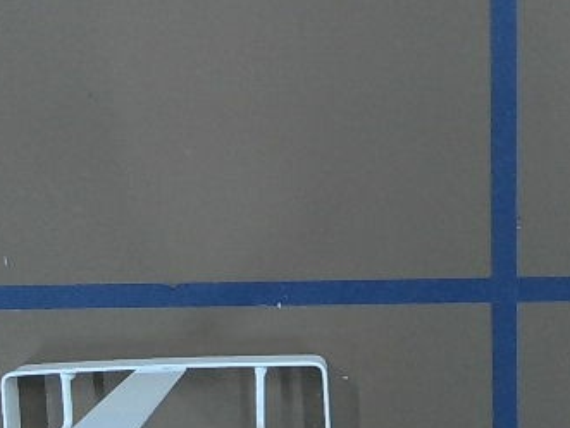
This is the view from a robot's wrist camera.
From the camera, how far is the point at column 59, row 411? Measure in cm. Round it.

33 centimetres

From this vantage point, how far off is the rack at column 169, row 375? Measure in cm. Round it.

30 centimetres

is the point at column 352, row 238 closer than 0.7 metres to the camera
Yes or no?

Yes

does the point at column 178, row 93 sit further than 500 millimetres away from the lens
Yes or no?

No

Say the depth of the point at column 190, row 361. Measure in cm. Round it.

31 centimetres

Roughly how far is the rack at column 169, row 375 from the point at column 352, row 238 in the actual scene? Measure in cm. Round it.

9 centimetres

